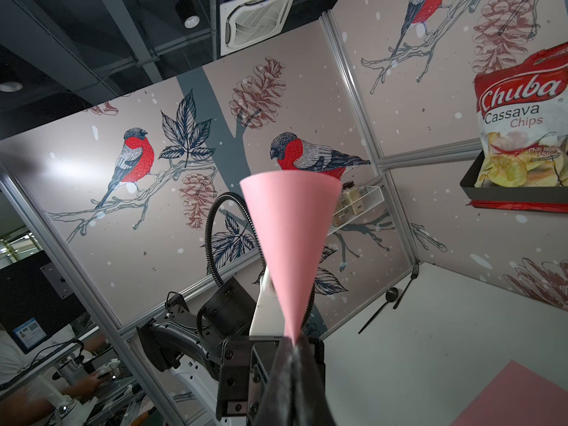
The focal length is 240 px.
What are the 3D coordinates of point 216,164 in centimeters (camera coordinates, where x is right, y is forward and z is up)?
(-21.9, 78.1, 14.8)

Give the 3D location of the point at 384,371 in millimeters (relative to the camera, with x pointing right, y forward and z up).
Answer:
(271, 635, -395)

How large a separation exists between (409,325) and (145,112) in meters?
0.987

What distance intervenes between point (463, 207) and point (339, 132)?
46.2cm

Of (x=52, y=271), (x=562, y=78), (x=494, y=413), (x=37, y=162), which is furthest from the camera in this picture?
(x=52, y=271)

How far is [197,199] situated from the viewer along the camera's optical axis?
0.776m

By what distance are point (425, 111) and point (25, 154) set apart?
42.56 inches

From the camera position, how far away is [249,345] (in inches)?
8.87

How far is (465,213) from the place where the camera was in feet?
2.369

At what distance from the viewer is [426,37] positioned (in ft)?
1.925

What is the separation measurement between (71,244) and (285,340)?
844mm

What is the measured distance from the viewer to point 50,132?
640mm

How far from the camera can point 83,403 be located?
117.7 centimetres

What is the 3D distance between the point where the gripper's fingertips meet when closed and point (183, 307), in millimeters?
465

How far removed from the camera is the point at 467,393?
0.507 meters

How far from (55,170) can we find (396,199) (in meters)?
1.098

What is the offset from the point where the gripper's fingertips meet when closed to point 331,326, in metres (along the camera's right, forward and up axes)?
(0.183, 0.843, -0.366)

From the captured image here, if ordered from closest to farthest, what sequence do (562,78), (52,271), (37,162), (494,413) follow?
(562,78)
(494,413)
(37,162)
(52,271)

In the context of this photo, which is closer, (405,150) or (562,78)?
(562,78)

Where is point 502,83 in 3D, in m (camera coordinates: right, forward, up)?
(0.411, 0.433, 0.227)

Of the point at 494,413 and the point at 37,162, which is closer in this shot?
the point at 494,413

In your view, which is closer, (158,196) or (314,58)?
(158,196)

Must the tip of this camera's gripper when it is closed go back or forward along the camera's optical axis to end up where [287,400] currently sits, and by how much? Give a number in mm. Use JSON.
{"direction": "back", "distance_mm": 26}

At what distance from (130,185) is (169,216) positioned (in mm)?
135

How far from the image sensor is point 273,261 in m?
0.087

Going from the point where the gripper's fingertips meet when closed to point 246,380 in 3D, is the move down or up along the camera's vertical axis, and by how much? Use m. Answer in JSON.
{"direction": "down", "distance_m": 0.092}

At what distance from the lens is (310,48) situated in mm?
816
